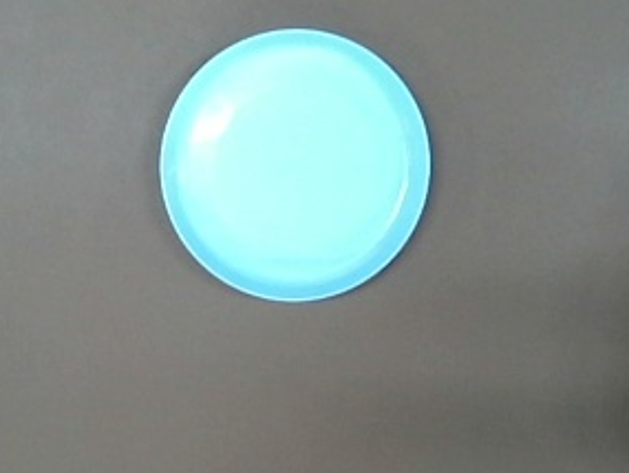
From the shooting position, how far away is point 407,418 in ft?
2.06

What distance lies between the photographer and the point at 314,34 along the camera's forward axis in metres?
0.59

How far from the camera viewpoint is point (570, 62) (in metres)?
0.61

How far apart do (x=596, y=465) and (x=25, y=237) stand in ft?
1.48

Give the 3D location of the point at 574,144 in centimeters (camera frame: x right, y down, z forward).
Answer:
(18.0, -6.3, 61.6)

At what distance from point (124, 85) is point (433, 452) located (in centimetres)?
34.7

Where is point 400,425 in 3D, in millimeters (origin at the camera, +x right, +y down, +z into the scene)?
(62, 139, 627)

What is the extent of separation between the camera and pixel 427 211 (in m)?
0.62

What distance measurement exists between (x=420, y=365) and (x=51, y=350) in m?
0.27

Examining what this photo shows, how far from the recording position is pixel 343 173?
0.61 metres

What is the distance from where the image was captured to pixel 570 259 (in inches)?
24.46

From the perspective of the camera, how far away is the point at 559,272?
0.62 metres

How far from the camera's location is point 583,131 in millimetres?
616

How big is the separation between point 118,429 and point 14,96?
0.838ft

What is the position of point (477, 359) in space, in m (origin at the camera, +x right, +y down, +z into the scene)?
(0.117, 0.089, 0.625)

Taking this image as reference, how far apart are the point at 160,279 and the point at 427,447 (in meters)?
0.23

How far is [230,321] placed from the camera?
0.62 m

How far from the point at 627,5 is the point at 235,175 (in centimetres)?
29.2
